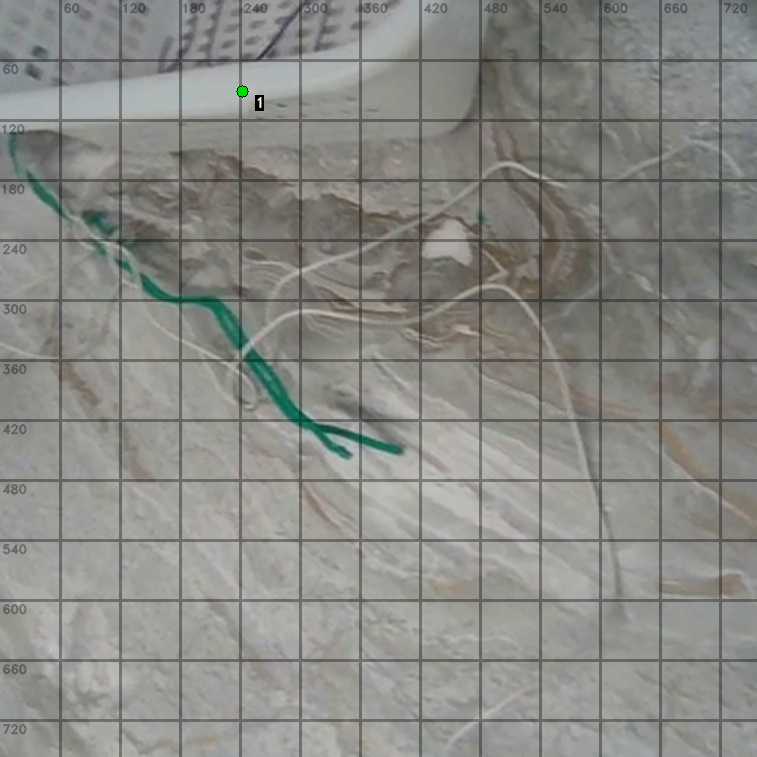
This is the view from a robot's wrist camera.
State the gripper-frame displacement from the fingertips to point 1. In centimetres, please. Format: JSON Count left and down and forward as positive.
{"left_cm": 3.8, "down_cm": -1.8, "forward_cm": 17.9}
